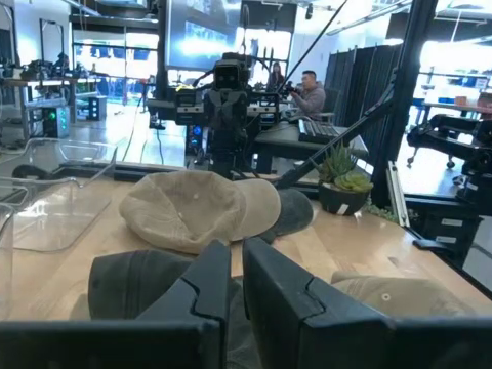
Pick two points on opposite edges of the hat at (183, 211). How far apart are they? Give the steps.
True span: about 25.1 cm
Edge pixels: (119, 208), (279, 216)
Apparent span = sqrt((279 - 119)^2 + (216 - 208)^2) = 160 px
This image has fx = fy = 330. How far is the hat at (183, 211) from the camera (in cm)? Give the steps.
Depth = focal length * true span / apparent span = 330 * 25.1 / 160 = 51.8 cm
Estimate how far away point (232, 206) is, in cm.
51.1
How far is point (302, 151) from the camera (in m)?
1.067
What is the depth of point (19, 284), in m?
0.378
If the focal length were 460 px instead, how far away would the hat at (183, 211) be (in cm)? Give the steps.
Depth = focal length * true span / apparent span = 460 * 25.1 / 160 = 72.2 cm
